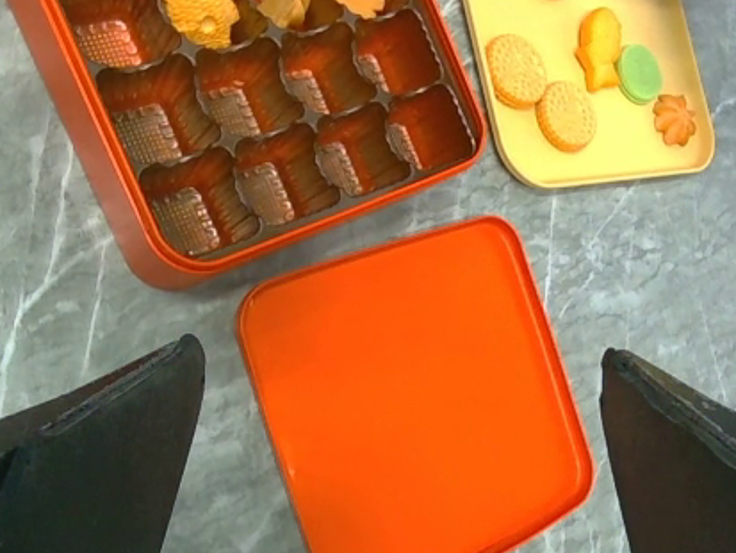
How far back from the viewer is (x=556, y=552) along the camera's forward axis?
41.4 cm

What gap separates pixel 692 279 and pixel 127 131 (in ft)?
1.335

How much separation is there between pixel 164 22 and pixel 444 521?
0.290m

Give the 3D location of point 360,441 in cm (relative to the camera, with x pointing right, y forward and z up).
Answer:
(-0.3, 36.6, -8.6)

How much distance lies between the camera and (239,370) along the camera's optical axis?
1.134ft

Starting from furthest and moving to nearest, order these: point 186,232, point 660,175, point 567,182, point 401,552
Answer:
point 660,175 > point 567,182 > point 401,552 > point 186,232

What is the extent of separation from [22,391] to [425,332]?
0.655 ft

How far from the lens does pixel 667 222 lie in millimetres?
510

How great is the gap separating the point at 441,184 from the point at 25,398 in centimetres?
24.4

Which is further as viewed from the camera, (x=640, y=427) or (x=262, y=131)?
(x=262, y=131)

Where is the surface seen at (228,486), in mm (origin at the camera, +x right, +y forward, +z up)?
(-65, 334, -99)

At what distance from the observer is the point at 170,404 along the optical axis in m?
0.135

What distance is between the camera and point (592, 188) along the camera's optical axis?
18.85 inches

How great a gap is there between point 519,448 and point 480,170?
0.172 m

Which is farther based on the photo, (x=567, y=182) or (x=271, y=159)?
(x=567, y=182)

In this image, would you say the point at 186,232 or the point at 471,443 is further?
the point at 471,443

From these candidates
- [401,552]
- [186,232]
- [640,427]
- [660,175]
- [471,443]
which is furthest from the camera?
[660,175]

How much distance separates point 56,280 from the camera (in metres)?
0.316

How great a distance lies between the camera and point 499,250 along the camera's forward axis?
428mm

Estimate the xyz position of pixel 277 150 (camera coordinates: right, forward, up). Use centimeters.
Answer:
(-4.3, 34.3, 6.1)

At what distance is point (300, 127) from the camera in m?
0.334

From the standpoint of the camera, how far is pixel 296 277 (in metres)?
0.363

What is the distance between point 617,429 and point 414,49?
0.952 feet
